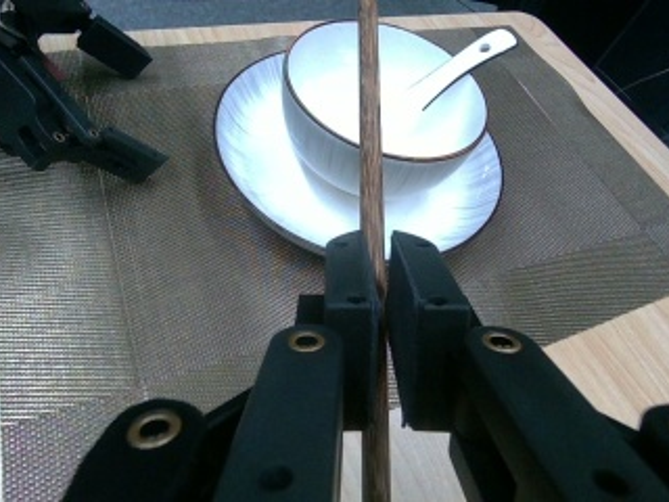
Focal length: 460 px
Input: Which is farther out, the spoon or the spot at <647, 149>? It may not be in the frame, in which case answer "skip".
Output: The spot at <647, 149>.
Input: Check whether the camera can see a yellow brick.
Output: Nope.
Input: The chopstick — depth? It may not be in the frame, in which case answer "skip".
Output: ~13.1cm.
